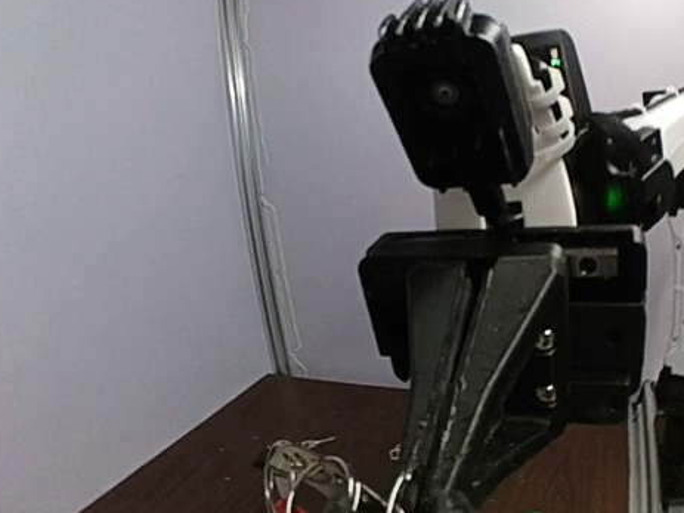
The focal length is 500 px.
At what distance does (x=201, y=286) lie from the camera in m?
0.893

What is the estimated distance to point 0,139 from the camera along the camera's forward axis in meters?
0.549

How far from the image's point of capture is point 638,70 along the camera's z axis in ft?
1.984

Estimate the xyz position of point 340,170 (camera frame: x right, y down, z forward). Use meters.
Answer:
(-0.003, -0.156, 0.898)

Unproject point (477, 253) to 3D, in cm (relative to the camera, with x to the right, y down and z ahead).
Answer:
(4.2, -0.1, 15.1)

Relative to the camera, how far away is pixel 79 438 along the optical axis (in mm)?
635

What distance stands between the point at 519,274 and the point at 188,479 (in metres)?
0.694

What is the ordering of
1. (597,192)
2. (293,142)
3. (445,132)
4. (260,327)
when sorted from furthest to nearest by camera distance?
(260,327) > (293,142) > (597,192) > (445,132)

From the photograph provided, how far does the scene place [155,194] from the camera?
2.622ft

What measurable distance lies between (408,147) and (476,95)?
2.7cm

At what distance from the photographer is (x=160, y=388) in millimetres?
787

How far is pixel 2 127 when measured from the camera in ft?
1.803

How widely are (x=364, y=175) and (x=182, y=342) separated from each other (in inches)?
17.24

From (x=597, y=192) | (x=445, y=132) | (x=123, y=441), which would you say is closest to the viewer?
(x=445, y=132)

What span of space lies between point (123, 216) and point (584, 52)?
2.472 feet

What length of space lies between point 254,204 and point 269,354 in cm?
32.1

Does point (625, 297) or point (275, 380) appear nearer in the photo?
point (625, 297)

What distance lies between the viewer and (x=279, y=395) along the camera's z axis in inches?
36.22

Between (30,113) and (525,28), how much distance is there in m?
0.738

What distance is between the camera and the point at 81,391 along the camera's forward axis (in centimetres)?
65.2

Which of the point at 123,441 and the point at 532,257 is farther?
the point at 123,441

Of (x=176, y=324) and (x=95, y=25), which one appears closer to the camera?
(x=95, y=25)

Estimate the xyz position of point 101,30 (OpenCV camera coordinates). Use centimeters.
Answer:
(-39.1, -35.4, 67.6)
